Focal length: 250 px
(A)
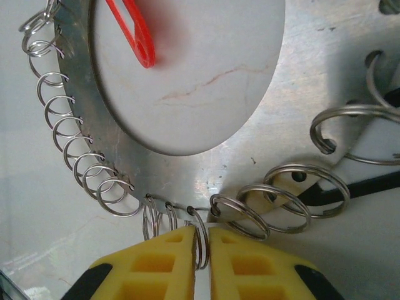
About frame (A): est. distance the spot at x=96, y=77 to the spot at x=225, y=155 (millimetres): 74
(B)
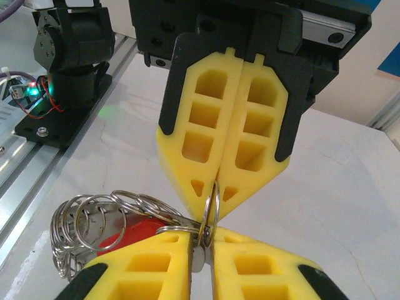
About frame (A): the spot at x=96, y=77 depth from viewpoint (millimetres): 116
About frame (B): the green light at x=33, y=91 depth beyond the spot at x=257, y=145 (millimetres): 269
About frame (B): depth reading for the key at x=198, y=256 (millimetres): 89
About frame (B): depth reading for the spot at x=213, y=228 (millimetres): 84
